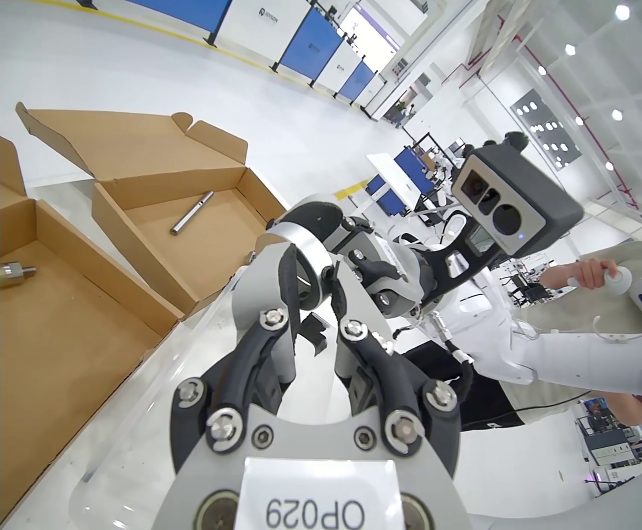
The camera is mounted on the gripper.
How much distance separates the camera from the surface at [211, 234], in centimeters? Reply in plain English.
46.4 centimeters from the camera.

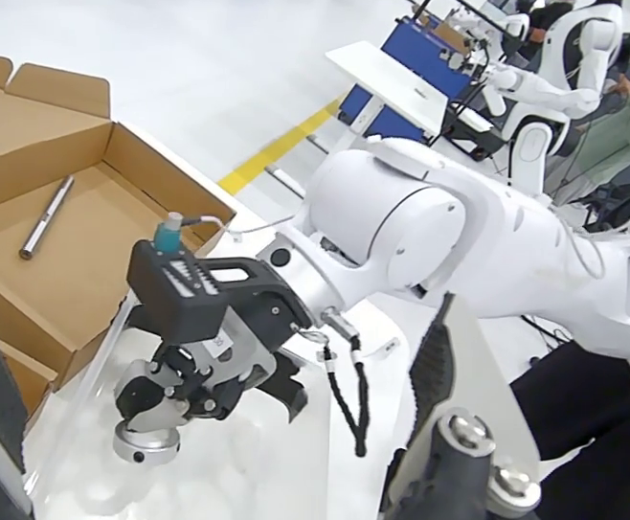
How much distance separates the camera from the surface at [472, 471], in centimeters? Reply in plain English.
8.2 centimeters from the camera.

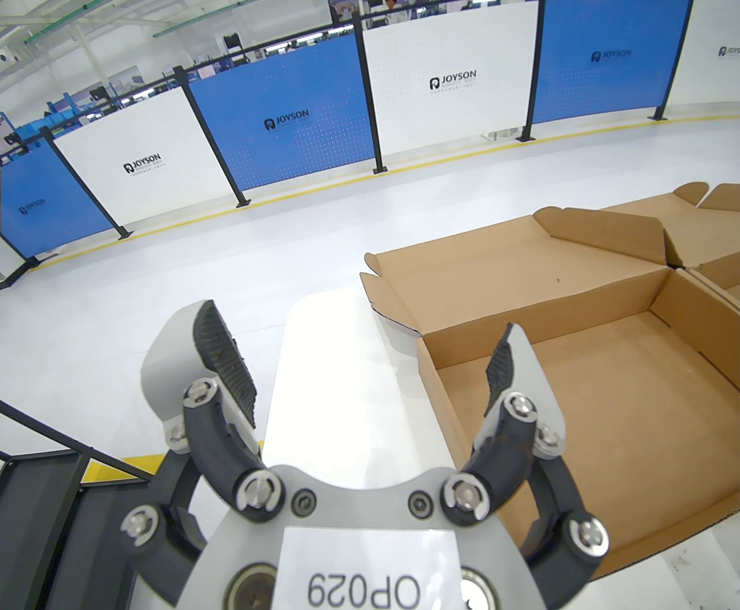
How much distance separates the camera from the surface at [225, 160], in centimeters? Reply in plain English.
258.6 centimeters from the camera.

